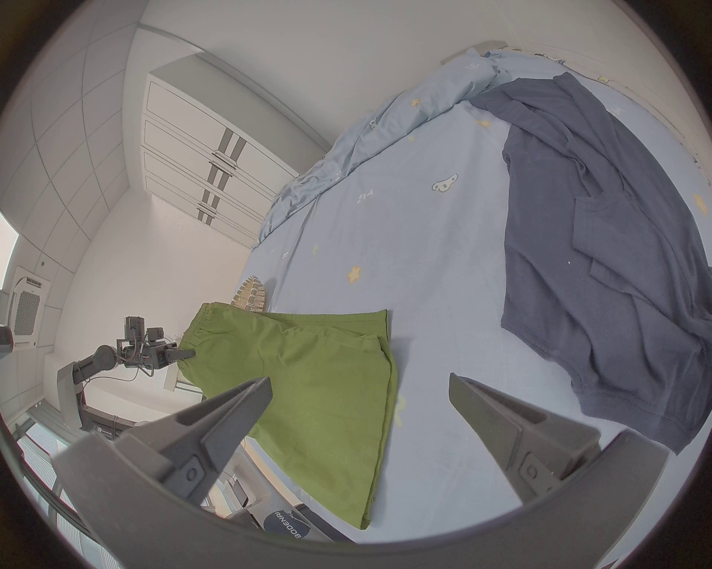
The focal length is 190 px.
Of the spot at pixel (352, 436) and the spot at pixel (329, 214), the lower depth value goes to the spot at pixel (352, 436).
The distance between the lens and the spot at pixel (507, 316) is 158 millimeters.
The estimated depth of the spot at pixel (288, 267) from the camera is 630 millimeters.
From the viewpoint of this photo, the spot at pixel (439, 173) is 319 millimeters away.
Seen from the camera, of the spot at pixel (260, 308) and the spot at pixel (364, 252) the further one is the spot at pixel (260, 308).
